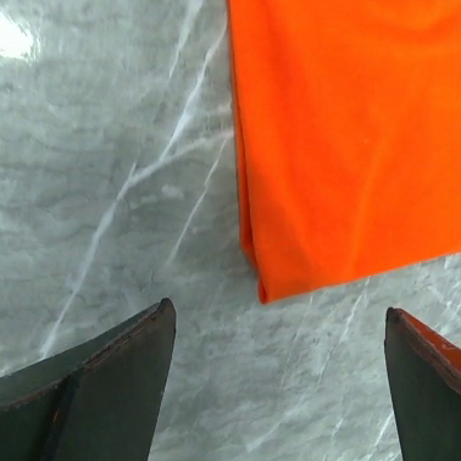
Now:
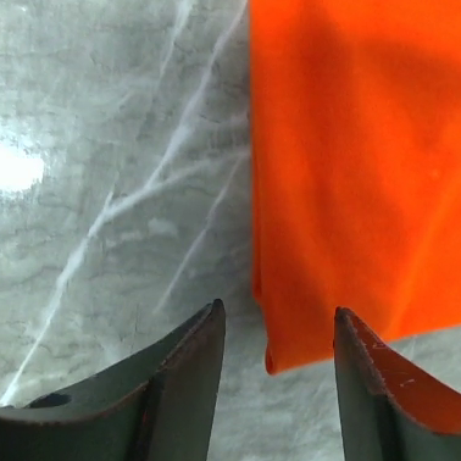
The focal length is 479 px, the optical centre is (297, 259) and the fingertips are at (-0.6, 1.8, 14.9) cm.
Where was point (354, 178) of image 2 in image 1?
[310, 150]
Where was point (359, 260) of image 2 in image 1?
[319, 211]
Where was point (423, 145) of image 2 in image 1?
[353, 123]
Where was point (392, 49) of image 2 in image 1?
[328, 53]
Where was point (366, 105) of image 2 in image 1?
[312, 94]
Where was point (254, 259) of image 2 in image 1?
[241, 219]
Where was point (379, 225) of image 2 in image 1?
[330, 184]
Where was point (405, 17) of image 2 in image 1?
[331, 34]
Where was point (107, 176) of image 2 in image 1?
[132, 151]
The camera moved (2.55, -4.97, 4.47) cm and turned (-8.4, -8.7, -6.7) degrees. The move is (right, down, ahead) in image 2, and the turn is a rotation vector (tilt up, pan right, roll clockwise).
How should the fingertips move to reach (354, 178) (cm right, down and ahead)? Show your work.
Match in image 1: (310, 150)
Lens distortion: small
With the camera's turn undone = (310, 150) rotated by (8.4, 8.7, 6.7) degrees = (404, 77)
Shift in y = 77 - 178 = -101 px
Pixels from centre = 77 - 259 = -182 px
Depth = (focal length * move down - pixels from centre * move ahead) / shift = (479 * (-4.97) - (-182) * 4.47) / (-101) = (-2380.63 - (-813.54)) / (-101) = -1567.09 / (-101) = 15.5 cm
Right of the camera = (x - centre x) * depth / focal length = (354 - 297) * 15.5 / 479 = 1.8 cm
Down from the camera = (y - centre y) * depth / focal length = (178 - 259) * 15.5 / 479 = -2.6 cm
From the fingertips = (right, down, depth) - fingertips = (1.8, -2.6, 15.5) - (-0.6, 1.8, 14.9) = (2.4, -4.4, 0.6) cm
Between the fingers? no
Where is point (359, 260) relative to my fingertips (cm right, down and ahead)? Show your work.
Match in image 1: (319, 211)
Lens distortion: small
With the camera's turn undone = (319, 211) rotated by (8.4, 8.7, 6.7) degrees = (404, 144)
Shift in y = 144 - 260 = -116 px
Pixels from centre = 144 - 259 = -115 px
Depth = (focal length * move down - pixels from centre * move ahead) / shift = (479 * (-4.97) - (-115) * 4.47) / (-116) = (-2380.63 - (-514.05)) / (-116) = -1866.58 / (-116) = 16.1 cm
Right of the camera = (x - centre x) * depth / focal length = (359 - 297) * 16.1 / 479 = 2.1 cm
Down from the camera = (y - centre y) * depth / focal length = (260 - 259) * 16.1 / 479 = 0.0 cm
From the fingertips = (right, down, depth) - fingertips = (2.1, 0.0, 16.1) - (-0.6, 1.8, 14.9) = (2.7, -1.8, 1.2) cm
Between the fingers? no
